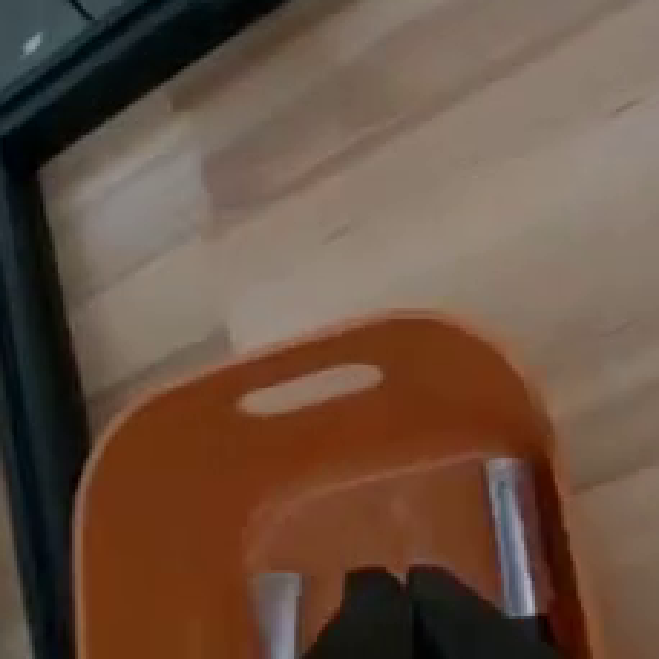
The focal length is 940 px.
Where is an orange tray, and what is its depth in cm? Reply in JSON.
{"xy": [251, 476], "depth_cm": 23.9}
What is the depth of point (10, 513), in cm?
27.4
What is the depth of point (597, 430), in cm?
21.8
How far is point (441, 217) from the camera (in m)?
0.249
